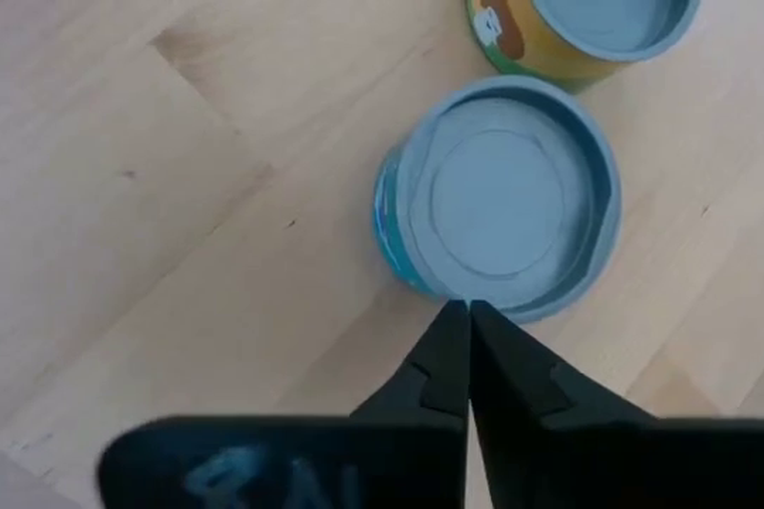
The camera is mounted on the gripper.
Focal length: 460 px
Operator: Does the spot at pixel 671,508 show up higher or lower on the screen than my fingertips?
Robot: lower
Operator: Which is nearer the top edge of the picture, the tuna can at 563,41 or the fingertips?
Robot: the tuna can at 563,41
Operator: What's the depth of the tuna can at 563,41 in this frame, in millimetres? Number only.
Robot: 122
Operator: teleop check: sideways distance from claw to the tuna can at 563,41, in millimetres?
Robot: right: 29
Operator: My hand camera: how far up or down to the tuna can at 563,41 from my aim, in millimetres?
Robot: up: 66
